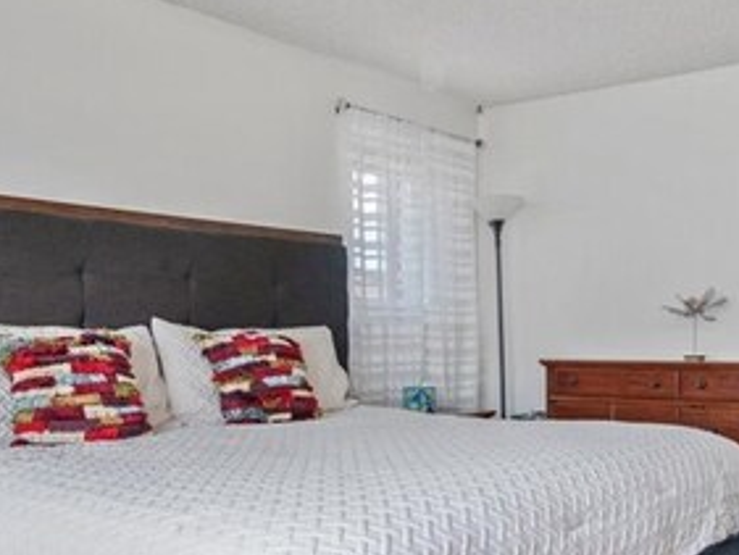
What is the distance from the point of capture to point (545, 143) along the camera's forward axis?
495cm

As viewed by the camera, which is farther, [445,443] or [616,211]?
[616,211]

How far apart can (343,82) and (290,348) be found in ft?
5.28

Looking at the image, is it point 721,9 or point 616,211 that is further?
point 616,211

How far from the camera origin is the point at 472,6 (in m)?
3.66

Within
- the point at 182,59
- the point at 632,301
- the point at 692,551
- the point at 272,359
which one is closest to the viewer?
the point at 692,551

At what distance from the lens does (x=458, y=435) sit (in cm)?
255

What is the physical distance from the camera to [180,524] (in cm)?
148

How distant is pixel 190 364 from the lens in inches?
125

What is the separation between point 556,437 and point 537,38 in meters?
2.21

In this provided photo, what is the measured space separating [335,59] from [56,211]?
1621mm

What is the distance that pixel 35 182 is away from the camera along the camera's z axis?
3365mm

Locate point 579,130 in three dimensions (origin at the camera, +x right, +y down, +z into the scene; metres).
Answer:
(1.15, -0.79, 4.83)

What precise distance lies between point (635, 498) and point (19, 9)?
267 cm

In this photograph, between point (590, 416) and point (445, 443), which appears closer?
point (445, 443)

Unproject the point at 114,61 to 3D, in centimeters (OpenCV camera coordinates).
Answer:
(-92, -79, 361)

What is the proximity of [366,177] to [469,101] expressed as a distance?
0.99m

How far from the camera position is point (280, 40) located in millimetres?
4171

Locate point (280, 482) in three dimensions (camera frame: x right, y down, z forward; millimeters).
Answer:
(-173, 410, 1781)

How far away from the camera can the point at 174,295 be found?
3520mm

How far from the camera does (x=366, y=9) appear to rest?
3.75m

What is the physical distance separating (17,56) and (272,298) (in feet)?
4.09

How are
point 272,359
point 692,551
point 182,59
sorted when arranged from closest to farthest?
point 692,551
point 272,359
point 182,59
